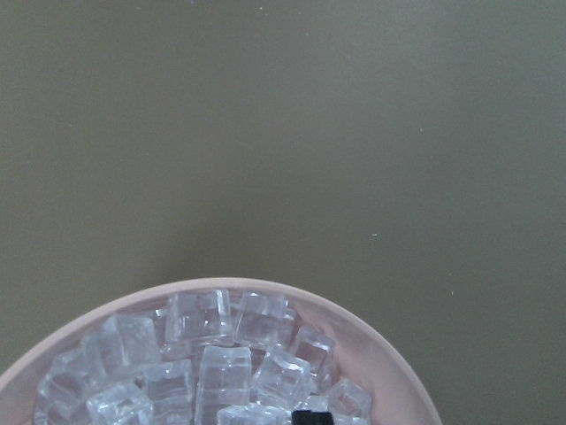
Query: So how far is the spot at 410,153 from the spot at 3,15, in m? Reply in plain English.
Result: A straight line from the spot at 410,153 to the spot at 3,15 would be 0.26m long.
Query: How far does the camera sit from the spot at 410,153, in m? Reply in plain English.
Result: In this image, the depth of the spot at 410,153 is roughly 0.28m.
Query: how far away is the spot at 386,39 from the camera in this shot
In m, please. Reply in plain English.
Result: The spot at 386,39 sits 0.28m from the camera.
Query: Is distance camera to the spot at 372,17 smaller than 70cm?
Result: Yes
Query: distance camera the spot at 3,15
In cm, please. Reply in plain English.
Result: The camera is separated from the spot at 3,15 by 23cm.
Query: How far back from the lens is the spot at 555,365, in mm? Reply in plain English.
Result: In camera coordinates, the spot at 555,365 has a depth of 300mm.
